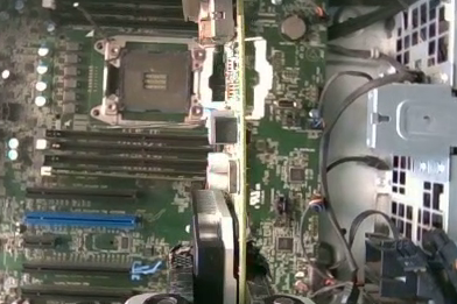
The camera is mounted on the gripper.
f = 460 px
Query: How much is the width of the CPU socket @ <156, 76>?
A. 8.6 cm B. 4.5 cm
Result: A. 8.6 cm
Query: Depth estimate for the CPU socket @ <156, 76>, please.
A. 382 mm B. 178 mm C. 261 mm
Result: A. 382 mm
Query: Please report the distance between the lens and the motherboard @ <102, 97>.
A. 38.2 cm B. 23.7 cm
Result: A. 38.2 cm
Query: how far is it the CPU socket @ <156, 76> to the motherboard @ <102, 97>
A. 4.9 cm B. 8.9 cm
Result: A. 4.9 cm
